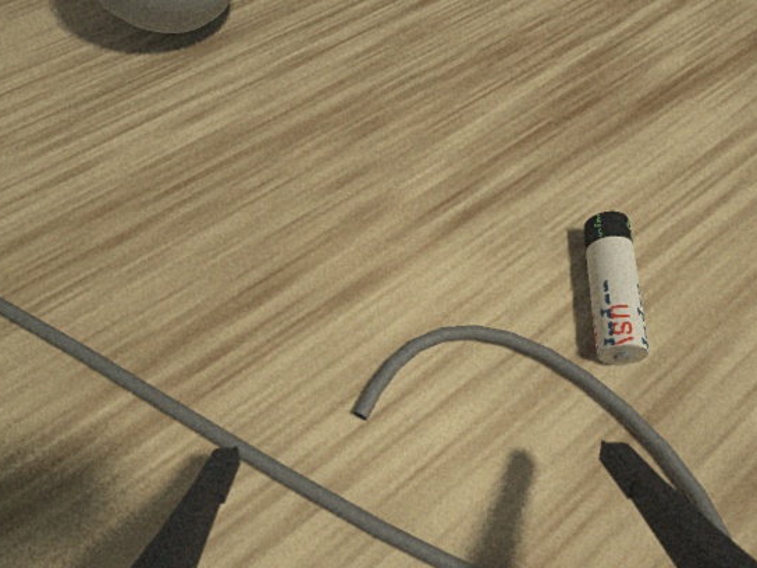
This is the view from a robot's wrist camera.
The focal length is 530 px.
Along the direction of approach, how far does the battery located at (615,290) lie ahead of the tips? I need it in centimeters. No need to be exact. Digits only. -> 5
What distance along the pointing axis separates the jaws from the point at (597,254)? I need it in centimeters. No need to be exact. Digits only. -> 6
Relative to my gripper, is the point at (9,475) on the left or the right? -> left
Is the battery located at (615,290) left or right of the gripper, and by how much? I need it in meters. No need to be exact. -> right 0.06
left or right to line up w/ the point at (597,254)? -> right
